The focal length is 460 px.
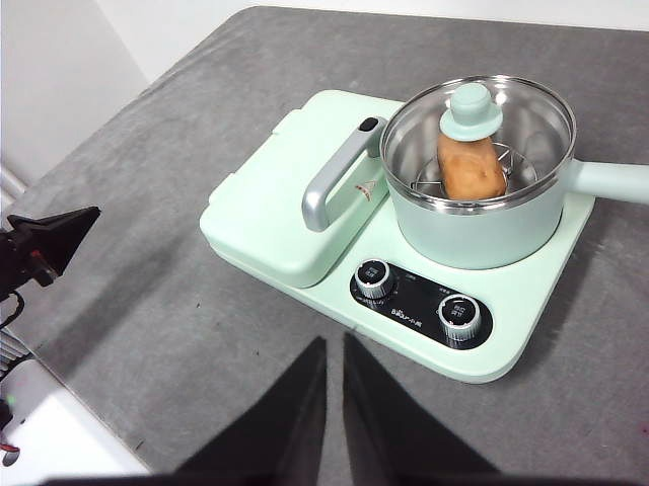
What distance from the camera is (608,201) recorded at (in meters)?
0.482

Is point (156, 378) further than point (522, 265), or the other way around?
point (156, 378)

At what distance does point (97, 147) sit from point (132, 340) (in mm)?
445

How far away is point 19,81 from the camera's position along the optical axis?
4.238ft

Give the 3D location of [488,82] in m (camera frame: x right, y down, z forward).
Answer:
(0.141, -0.145, 0.417)

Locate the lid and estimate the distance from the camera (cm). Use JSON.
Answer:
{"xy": [530, 114], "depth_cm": 40.6}

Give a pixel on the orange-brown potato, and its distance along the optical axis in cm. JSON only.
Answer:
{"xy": [473, 168], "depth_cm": 37.8}

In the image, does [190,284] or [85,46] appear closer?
[190,284]

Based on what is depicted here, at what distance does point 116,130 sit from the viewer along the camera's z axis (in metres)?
0.844

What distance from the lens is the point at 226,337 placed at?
0.505 metres

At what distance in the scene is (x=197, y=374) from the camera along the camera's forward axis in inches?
19.18

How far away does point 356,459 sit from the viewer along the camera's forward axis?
0.329 feet

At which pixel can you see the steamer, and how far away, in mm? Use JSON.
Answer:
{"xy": [476, 224], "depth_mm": 360}

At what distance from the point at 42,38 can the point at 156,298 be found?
1.150 meters

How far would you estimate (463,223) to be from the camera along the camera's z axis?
36.2cm

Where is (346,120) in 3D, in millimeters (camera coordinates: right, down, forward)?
(16, -141, 533)

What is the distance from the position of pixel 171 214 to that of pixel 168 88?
356 mm

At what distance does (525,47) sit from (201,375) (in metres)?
0.630

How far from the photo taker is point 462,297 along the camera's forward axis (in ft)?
1.245

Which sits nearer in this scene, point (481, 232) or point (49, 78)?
point (481, 232)
